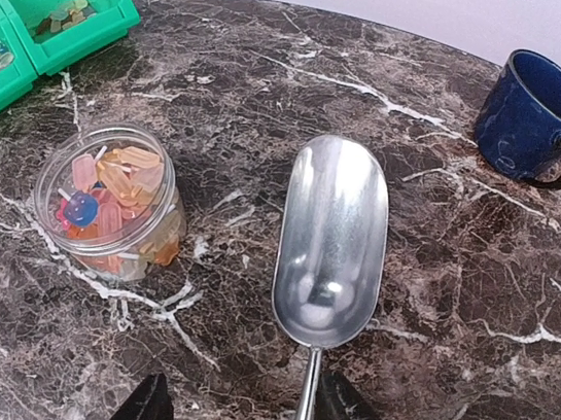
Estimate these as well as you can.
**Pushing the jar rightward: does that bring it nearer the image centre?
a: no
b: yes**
b: yes

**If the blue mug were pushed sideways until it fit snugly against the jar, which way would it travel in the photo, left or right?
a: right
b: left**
b: left

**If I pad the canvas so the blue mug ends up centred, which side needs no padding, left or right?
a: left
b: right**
a: left

